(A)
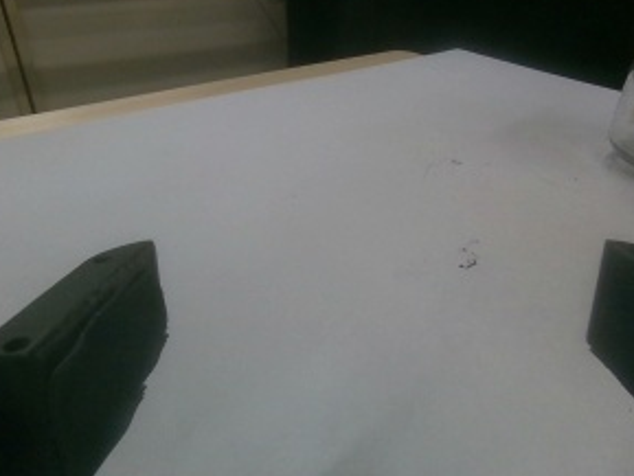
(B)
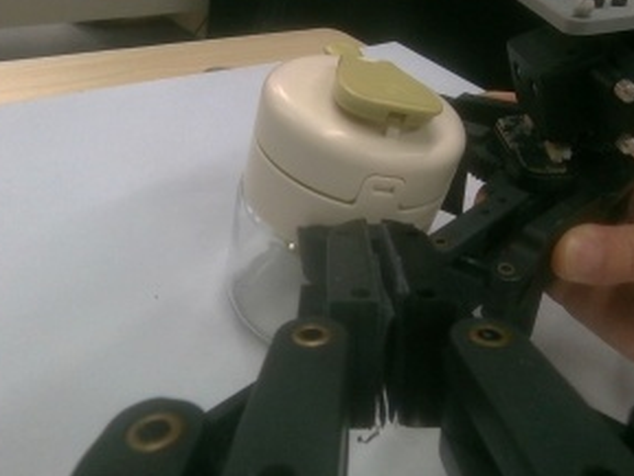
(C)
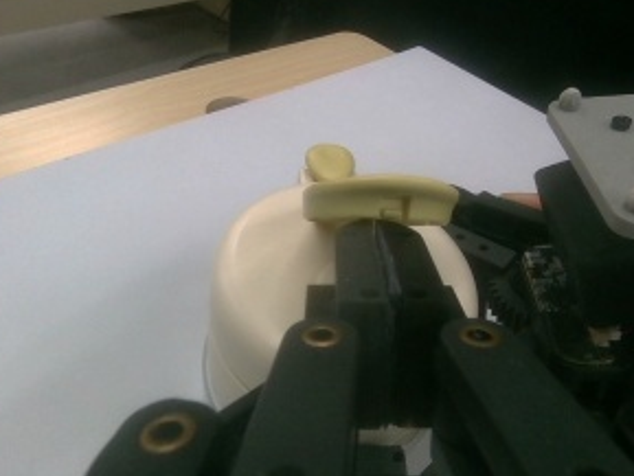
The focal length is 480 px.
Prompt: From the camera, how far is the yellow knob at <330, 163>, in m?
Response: 0.173

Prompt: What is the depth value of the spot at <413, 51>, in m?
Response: 0.530

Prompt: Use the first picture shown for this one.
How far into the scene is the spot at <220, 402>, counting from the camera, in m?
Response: 0.179

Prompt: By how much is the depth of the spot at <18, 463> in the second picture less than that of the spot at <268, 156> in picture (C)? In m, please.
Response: 0.189

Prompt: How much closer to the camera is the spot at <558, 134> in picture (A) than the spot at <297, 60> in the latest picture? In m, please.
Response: 0.101

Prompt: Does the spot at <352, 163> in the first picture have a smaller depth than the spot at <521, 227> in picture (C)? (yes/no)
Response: No

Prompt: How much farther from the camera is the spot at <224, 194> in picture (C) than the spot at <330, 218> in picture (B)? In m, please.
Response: 0.156

